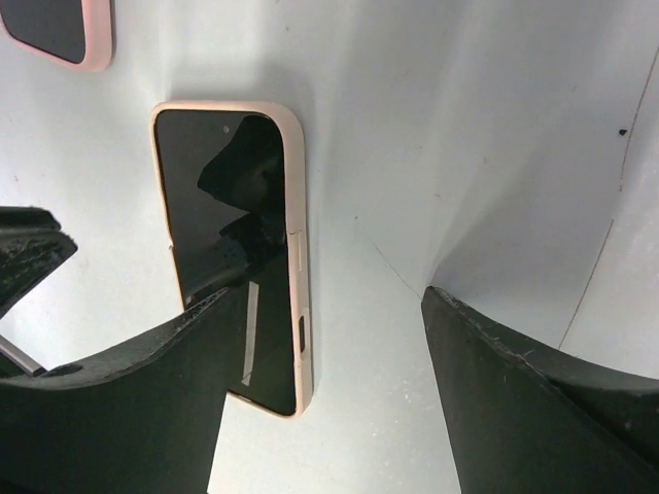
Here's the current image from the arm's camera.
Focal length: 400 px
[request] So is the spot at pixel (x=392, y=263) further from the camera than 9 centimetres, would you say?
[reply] Yes.
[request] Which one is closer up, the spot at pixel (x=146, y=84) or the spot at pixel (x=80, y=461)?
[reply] spot at pixel (x=80, y=461)
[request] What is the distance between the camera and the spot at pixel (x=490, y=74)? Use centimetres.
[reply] 11.9
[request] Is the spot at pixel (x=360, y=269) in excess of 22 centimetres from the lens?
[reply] No.
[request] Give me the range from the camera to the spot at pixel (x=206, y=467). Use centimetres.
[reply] 11.2
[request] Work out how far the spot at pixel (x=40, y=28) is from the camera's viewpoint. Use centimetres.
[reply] 19.3
